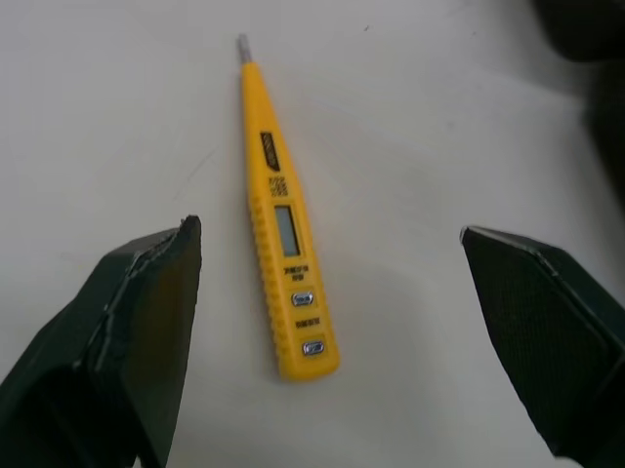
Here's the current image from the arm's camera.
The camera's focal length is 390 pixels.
the yellow tester pen at (x=284, y=234) camera depth - 0.140 m
estimated width of the yellow tester pen at (x=284, y=234) - 0.020 m
